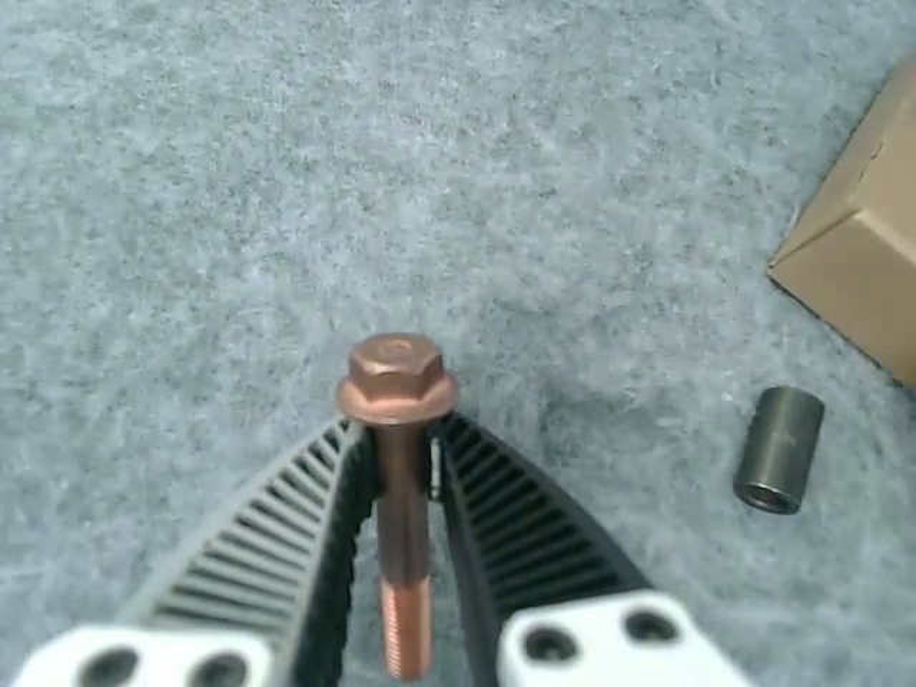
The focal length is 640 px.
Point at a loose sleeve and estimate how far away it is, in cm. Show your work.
Pixel: (777, 448)
Edges: (762, 510), (797, 389)
Span in pixels = sqrt((797 - 762)^2 + (510 - 389)^2) = 126 px
Physical span: about 3.9 cm
Depth = focal length * physical span / span in pixels = 640 * 3.9 / 126 = 19.8 cm
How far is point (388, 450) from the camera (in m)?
0.118
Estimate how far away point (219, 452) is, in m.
0.173
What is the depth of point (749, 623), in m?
0.172
